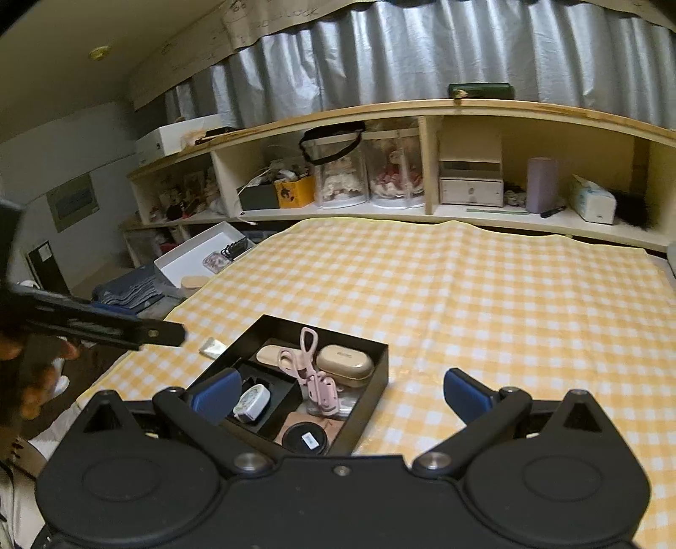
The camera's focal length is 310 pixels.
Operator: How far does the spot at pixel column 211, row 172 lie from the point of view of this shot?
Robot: Approximately 1276 millimetres.
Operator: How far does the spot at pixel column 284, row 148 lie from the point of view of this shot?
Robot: Approximately 1106 millimetres.
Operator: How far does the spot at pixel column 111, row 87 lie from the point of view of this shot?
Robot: Approximately 1312 millimetres.
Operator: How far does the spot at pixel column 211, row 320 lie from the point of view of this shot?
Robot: Approximately 569 millimetres.
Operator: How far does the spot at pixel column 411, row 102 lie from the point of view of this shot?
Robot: Approximately 609 millimetres.
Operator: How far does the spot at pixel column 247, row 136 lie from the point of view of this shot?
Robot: Approximately 846 millimetres.
